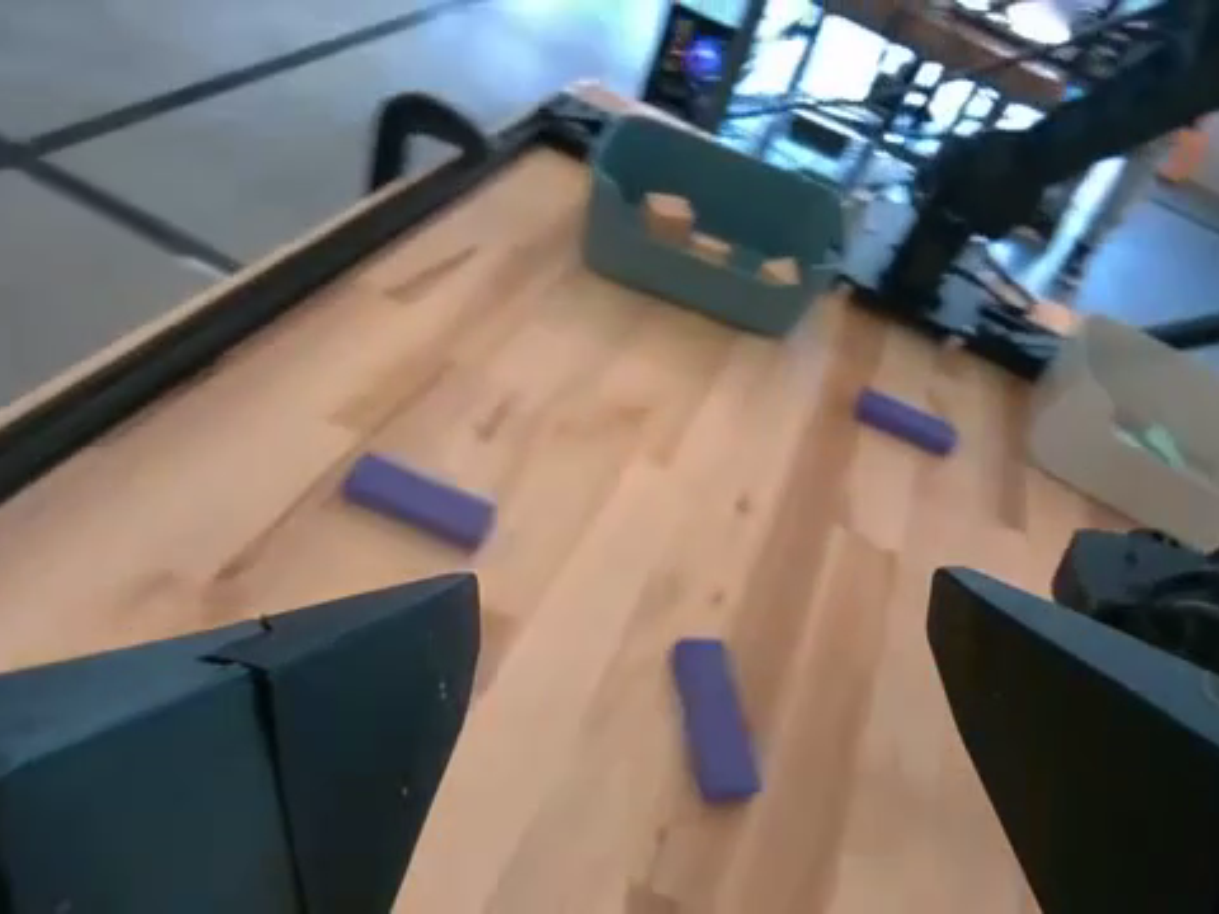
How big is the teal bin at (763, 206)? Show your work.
True span ≈ 18.5 cm
Opposite edges: (592, 183), (835, 274)
Apparent span = √((835 - 592)² + (274 - 183)²) = 259 px
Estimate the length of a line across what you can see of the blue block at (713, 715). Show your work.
True span ≈ 7.7 cm
Opposite edges: (699, 640), (731, 801)
Apparent span = √((731 - 699)² + (801 - 640)²) = 164 px
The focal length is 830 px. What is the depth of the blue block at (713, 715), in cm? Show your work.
Depth = focal length · true span / apparent span = 830 · 7.7 / 164 = 39.0 cm
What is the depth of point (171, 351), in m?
0.43
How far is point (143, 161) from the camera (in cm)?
195.6
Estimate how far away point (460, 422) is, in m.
0.48
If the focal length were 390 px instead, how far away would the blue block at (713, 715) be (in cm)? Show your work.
Depth = focal length · true span / apparent span = 390 · 7.7 / 164 = 18.3 cm
